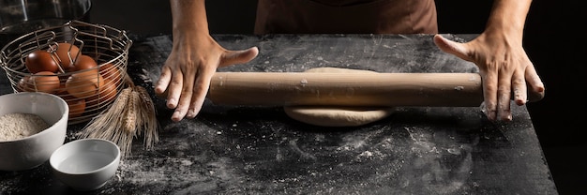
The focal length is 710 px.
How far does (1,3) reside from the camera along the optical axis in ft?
6.72

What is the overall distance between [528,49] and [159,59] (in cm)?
134

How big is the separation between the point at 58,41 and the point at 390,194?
939mm

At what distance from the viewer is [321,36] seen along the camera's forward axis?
168 centimetres

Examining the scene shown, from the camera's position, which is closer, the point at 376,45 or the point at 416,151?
the point at 416,151

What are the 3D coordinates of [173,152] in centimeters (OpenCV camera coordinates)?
(-22, 10, 127)

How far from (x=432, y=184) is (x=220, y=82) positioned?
463 mm

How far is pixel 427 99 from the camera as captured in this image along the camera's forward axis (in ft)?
4.48

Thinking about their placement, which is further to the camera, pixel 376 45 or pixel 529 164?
pixel 376 45

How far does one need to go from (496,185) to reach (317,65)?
524 millimetres

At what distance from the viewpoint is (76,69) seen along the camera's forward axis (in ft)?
4.42

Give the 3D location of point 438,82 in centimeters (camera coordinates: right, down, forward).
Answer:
(28, -3, 136)

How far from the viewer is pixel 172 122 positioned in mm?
1368

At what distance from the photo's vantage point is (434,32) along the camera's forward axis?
6.16 ft

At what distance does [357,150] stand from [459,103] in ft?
0.81

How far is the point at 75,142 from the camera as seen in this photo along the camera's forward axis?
3.96ft

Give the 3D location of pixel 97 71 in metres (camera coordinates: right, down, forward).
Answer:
(-0.37, -0.05, 1.33)

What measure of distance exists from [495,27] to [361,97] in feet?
1.16

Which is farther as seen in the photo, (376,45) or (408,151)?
(376,45)

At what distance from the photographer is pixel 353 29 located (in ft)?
5.70

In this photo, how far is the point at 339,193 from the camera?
3.79 ft
